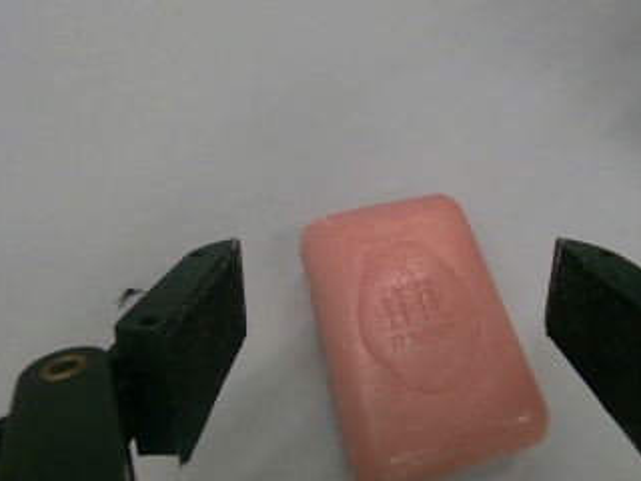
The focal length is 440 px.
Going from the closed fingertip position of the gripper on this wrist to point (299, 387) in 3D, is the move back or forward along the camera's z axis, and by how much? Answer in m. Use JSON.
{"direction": "forward", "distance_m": 0.023}

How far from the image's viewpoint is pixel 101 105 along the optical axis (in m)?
0.19

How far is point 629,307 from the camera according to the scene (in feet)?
0.23

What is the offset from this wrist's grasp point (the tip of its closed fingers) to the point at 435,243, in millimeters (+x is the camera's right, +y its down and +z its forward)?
(16, -7, 13)

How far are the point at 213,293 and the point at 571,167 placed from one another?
15.6cm

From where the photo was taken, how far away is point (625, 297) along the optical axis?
7.1 cm

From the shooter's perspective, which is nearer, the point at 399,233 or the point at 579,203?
the point at 399,233

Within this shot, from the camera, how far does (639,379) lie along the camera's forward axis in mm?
68

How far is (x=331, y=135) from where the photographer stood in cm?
18.2

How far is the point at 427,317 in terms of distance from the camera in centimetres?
11.5

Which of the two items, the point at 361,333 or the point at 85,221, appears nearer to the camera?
the point at 361,333

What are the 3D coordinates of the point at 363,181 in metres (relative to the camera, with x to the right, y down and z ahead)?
(0.017, -0.023, 0.170)

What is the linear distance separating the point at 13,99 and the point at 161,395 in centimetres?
18.7

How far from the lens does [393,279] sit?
12.0cm

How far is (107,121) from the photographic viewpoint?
0.620 ft

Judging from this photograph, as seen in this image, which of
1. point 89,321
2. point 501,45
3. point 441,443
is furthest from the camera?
point 501,45

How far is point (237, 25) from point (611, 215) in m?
0.19

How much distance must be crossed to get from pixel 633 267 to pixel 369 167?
0.11 m

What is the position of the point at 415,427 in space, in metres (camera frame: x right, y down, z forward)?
(0.023, 0.045, 0.103)

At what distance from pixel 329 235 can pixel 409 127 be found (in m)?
0.08

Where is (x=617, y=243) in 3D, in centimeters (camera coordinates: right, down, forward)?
(11.1, 0.1, 15.4)

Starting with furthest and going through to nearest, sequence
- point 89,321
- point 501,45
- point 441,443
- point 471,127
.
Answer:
point 501,45 > point 471,127 > point 89,321 > point 441,443

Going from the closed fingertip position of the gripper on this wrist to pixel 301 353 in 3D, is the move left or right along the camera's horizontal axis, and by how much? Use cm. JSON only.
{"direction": "left", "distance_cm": 2.3}

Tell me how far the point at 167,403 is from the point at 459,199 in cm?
13.0

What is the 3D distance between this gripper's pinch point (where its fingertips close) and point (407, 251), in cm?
1.4

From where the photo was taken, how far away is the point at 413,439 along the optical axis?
10.3 centimetres

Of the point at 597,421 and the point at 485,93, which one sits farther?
the point at 485,93
